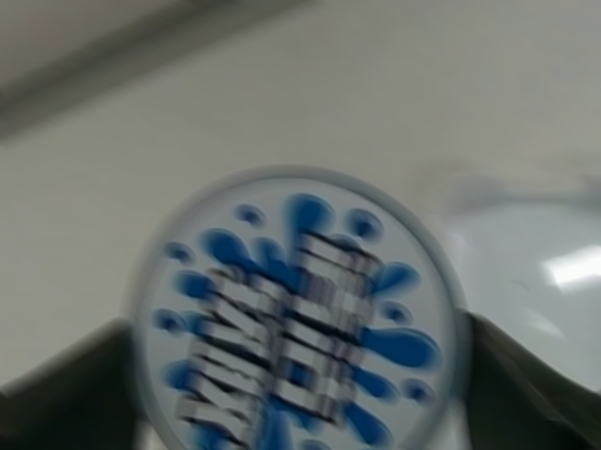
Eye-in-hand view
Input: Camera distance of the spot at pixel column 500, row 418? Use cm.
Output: 10.7 centimetres.
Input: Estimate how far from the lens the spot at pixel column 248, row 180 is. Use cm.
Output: 13.2 centimetres.
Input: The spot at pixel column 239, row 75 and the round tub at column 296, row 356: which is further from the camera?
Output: The spot at pixel column 239, row 75.
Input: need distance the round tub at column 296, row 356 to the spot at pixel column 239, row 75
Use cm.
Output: 27.6 centimetres.
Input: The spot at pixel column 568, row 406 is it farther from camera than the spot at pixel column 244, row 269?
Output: No.
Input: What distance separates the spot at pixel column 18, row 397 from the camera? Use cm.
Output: 10.1 centimetres.
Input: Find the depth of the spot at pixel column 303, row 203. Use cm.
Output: 13.0 centimetres.
